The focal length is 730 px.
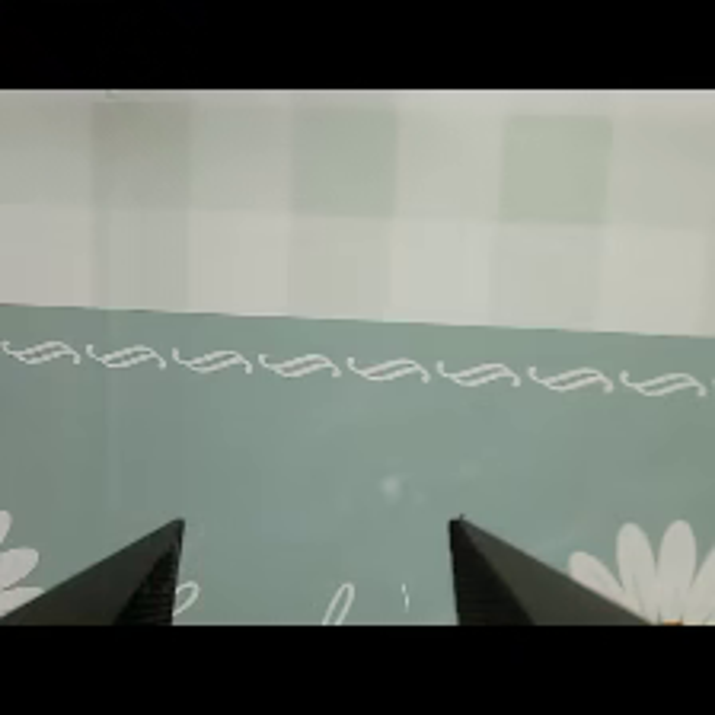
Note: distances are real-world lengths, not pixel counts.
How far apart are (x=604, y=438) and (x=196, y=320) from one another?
0.560 feet

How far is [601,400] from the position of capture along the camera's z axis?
0.954ft

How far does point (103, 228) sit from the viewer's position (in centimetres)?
29.5

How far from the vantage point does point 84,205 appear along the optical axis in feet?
0.966

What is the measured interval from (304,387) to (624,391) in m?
0.127

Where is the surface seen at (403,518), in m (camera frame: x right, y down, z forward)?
(0.039, 0.050, 0.301)

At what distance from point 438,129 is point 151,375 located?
0.491ft

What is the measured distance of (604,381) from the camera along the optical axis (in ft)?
0.951

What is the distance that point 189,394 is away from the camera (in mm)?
301

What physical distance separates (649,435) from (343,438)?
4.79 inches

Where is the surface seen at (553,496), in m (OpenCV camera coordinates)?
(0.099, 0.040, 0.296)

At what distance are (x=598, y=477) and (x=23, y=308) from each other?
244mm

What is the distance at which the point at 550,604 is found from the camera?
0.462ft

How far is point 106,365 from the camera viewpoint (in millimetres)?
302

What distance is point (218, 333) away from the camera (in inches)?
11.70

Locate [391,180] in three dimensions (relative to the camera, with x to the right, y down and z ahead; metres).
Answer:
(0.032, -0.085, 0.285)

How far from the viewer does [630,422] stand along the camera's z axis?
291 mm

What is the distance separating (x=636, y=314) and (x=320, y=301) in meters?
0.123
